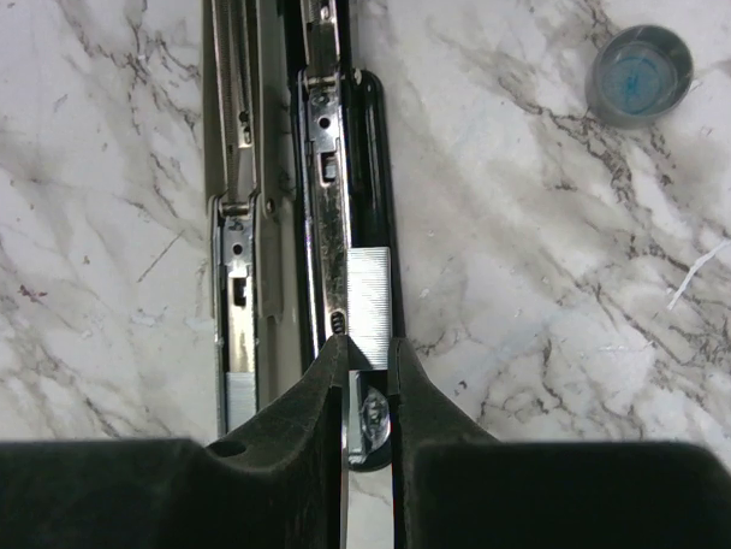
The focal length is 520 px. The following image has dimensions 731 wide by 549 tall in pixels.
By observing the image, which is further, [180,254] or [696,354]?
[180,254]

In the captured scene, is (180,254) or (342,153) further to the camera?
(180,254)

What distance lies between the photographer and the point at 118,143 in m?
0.234

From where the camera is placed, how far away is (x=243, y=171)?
0.646 feet

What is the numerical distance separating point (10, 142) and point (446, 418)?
0.252 meters

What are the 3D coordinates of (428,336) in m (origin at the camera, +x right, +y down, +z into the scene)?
(0.026, 0.025, 0.208)

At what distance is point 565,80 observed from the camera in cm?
19.3

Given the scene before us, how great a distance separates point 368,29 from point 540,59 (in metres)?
0.068

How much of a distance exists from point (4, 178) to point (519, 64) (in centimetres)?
23.3

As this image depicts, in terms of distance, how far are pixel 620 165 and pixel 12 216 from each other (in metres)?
0.264

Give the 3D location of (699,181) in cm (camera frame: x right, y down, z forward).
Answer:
(12.3, -3.4, 18.4)

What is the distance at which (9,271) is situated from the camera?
249mm

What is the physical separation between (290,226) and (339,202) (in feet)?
0.081

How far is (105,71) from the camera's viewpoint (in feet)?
0.766

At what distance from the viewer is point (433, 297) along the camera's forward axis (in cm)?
20.7

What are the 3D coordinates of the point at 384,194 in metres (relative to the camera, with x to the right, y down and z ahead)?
(0.007, -0.031, 0.201)

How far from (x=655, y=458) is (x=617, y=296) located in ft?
0.585

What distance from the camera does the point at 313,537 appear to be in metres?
0.066

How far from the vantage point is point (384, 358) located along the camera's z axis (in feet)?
0.504

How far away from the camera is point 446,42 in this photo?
202mm

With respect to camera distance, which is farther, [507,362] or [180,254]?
[180,254]
